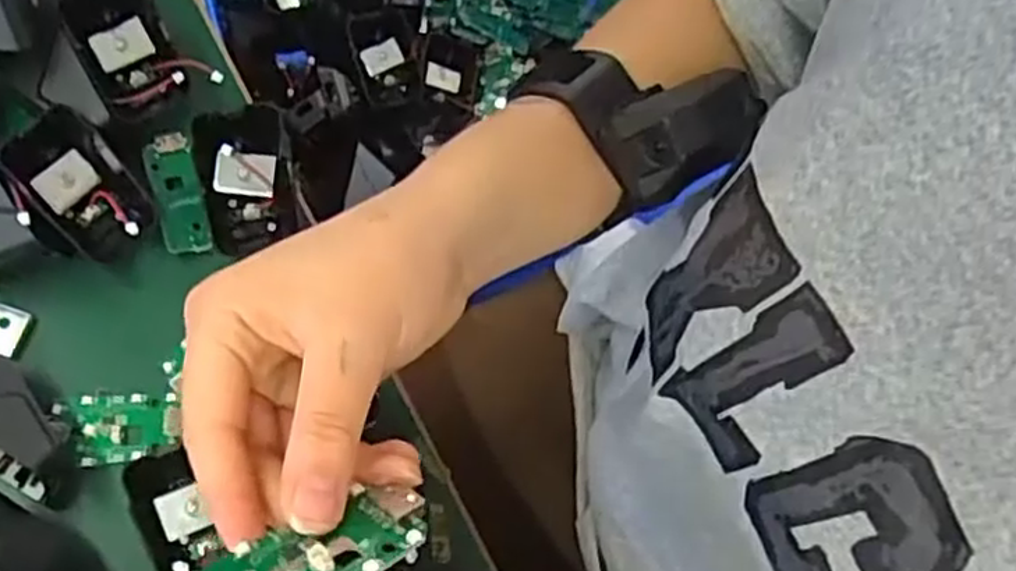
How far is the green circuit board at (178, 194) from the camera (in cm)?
44.0
